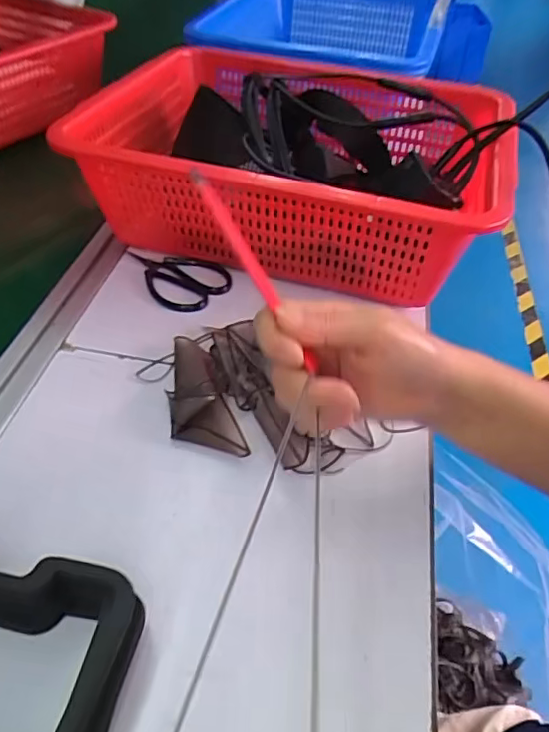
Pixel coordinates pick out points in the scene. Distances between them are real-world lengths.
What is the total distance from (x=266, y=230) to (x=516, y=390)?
24.8cm

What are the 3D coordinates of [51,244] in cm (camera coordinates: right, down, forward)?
(-32.6, -17.7, 82.6)

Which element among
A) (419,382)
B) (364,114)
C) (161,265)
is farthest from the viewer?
(364,114)

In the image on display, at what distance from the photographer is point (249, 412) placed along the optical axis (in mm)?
418

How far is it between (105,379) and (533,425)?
1.011 feet

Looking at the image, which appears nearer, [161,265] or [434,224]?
[434,224]

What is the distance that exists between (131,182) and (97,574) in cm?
34.3

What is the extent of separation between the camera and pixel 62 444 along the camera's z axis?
399 mm

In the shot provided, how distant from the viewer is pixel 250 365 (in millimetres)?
434

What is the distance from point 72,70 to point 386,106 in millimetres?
438

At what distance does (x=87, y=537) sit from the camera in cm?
35.5

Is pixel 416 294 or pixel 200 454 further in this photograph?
pixel 416 294

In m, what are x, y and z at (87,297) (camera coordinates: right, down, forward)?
(-0.171, -0.062, 0.516)

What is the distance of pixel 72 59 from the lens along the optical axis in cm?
74.9

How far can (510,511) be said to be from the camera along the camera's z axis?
600 millimetres

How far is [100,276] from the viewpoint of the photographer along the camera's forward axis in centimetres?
53.9

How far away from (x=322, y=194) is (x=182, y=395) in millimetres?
182

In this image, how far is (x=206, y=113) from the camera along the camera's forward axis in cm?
60.0

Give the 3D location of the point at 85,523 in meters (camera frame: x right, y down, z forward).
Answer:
(-0.121, 0.100, 0.361)

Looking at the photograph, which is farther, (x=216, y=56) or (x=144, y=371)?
(x=216, y=56)

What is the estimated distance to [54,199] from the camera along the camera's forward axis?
0.77 m

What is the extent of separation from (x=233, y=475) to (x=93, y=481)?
94mm

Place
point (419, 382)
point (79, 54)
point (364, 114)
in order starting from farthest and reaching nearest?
point (79, 54) → point (364, 114) → point (419, 382)
